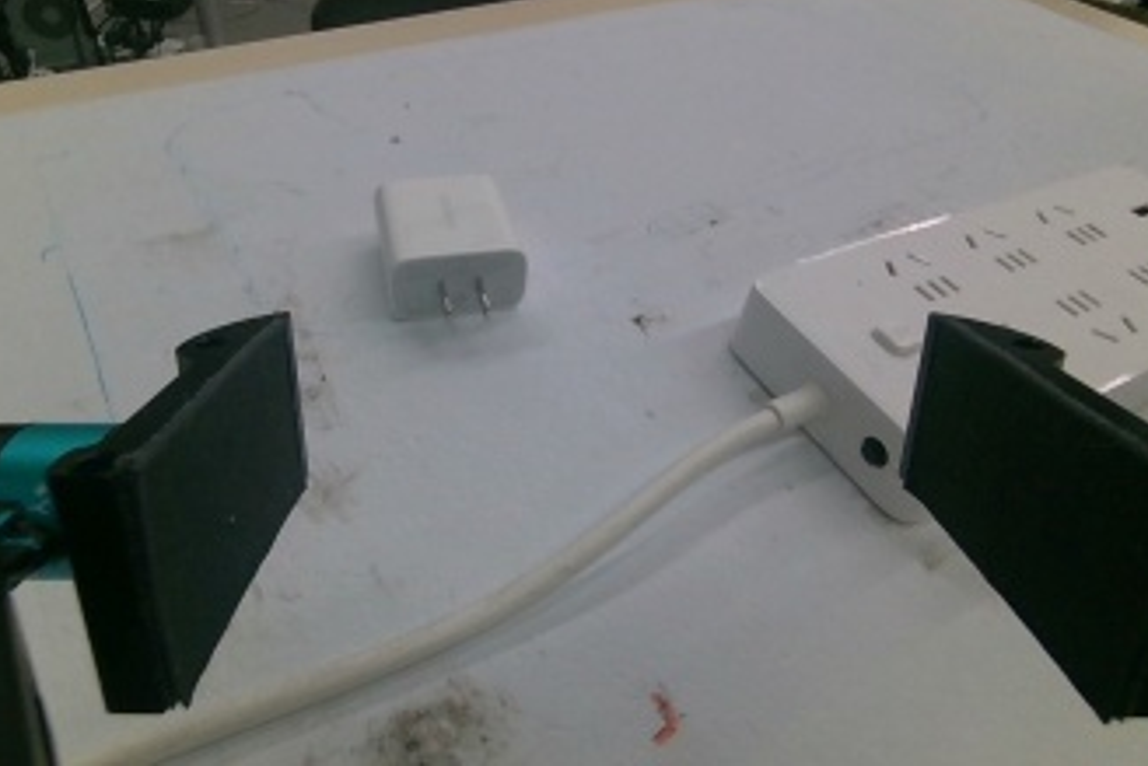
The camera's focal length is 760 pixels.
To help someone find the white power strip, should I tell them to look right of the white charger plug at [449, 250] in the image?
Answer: yes
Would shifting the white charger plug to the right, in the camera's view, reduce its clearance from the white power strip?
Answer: yes
